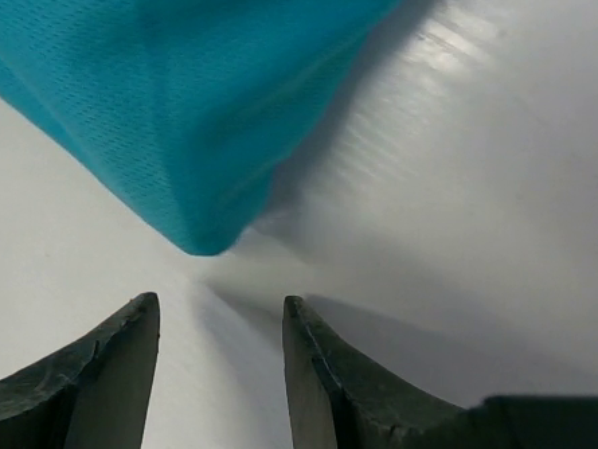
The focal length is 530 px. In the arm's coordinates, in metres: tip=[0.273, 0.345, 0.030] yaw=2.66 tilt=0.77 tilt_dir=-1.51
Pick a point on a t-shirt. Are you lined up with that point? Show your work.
T-shirt: pixel (160, 57)
Going straight down, the gripper lands at: (238, 297)
Error right in the image: about 0.008 m (measured parallel to the ground, though from here the point appears left of the landing spot)
Error up in the image: about 0.064 m
Image right, in the arm's axes = (cos(yaw), sin(yaw)) = (cos(2.66), sin(2.66)) = (-0.886, 0.463)
Image up, in the arm's axes = (-sin(yaw), cos(yaw)) = (-0.463, -0.886)
Move = error right * image right + error up * image up = 0.008 * (-0.886, 0.463) + 0.064 * (-0.463, -0.886) = (-0.037, -0.053) m
Goal = tip + move = (0.273, 0.345) + (-0.037, -0.053) = (0.236, 0.292) m
Distance to move = sqrt((-0.037)^2 + (-0.053)^2) = 0.065 m
Lined up (within 0.02 m)? 0.065 >= 0.02, so no
